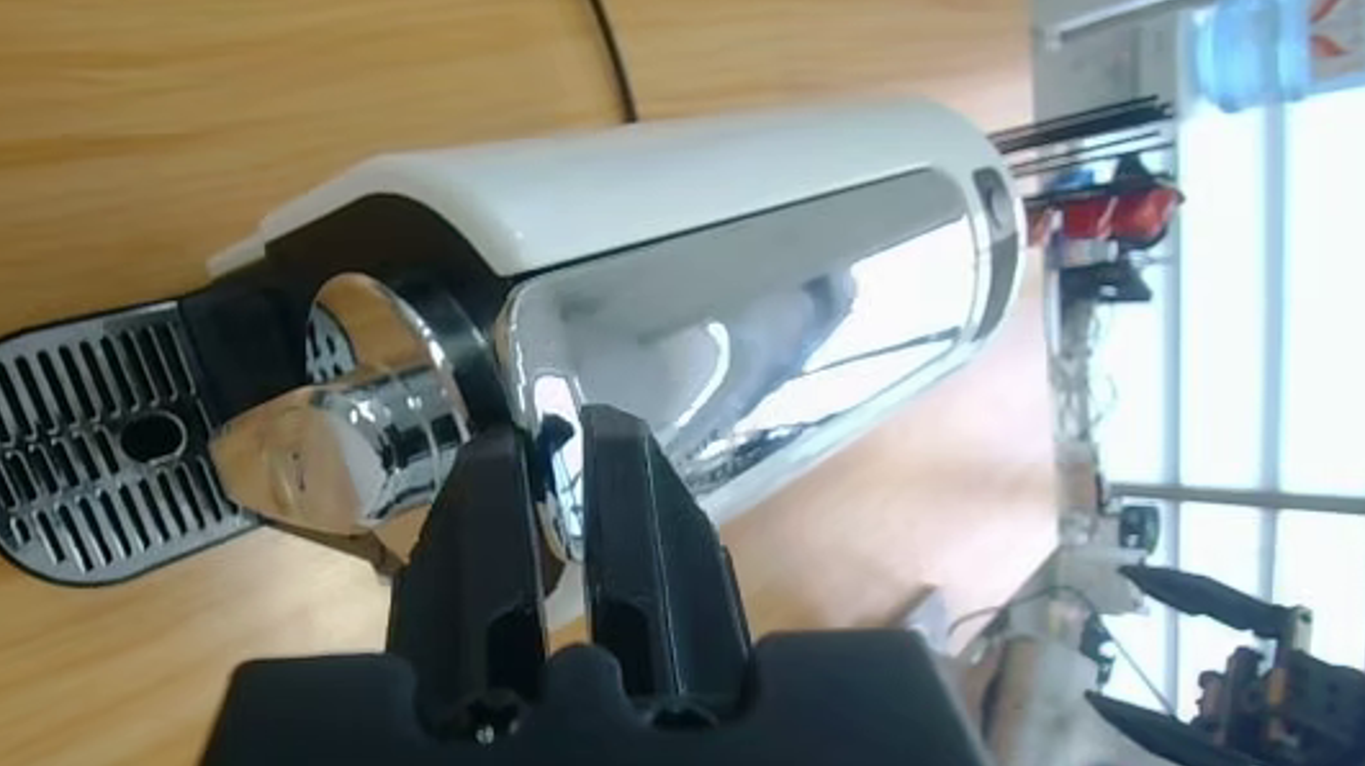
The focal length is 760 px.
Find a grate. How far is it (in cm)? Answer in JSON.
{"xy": [73, 420], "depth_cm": 23.5}
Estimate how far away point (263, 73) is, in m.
0.285
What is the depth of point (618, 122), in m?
0.399
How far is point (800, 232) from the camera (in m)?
0.166
